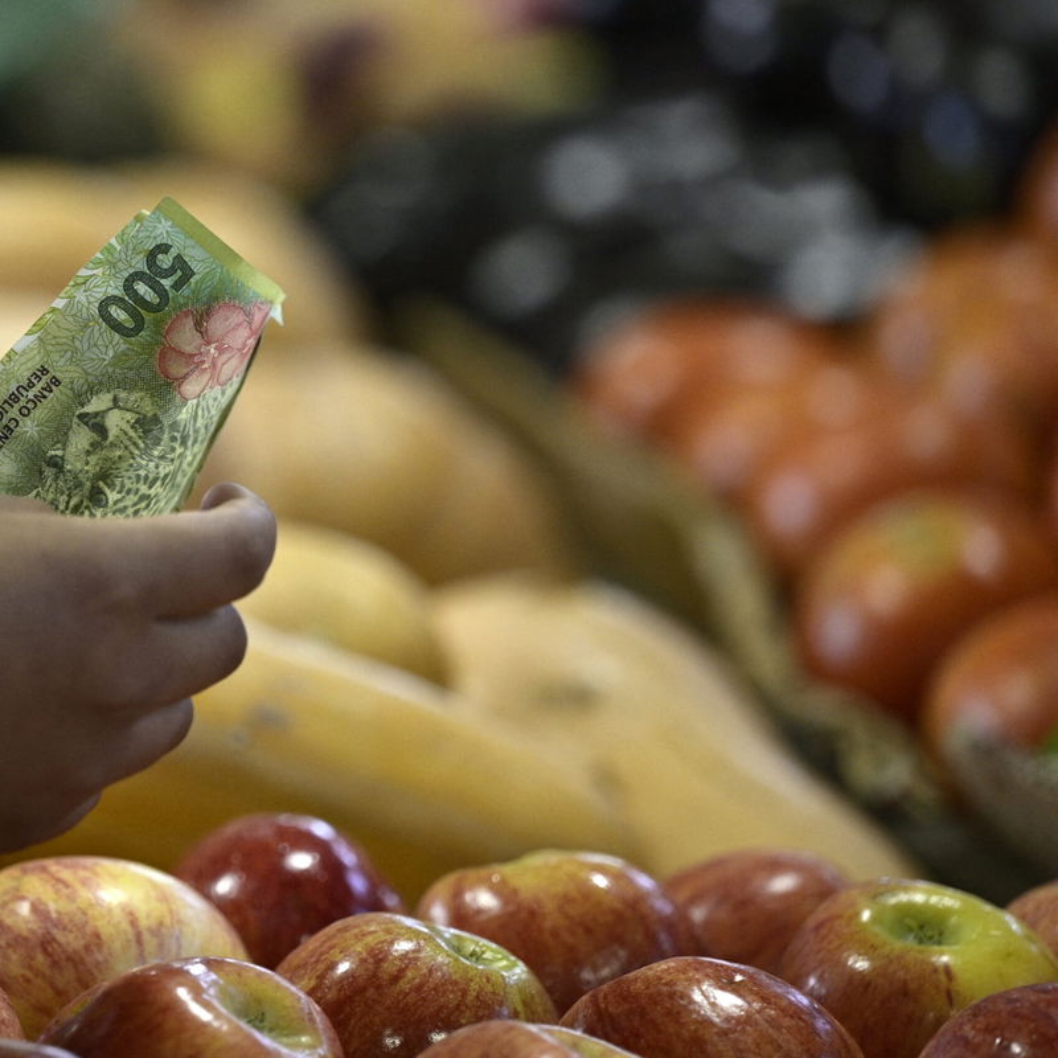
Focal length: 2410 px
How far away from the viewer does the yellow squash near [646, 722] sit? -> The camera is 87.8 centimeters from the yellow squash near [646, 722].
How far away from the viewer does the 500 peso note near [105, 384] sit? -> The camera is 53.4 centimeters from the 500 peso note near [105, 384].
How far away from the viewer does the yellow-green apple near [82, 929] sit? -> The camera is 56.2 centimeters from the yellow-green apple near [82, 929].
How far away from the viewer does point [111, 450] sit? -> The camera is 53.6 centimeters from point [111, 450].
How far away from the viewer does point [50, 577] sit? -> The camera is 50.2 centimeters from point [50, 577].
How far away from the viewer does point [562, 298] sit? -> The camera is 127.6 centimeters from point [562, 298].
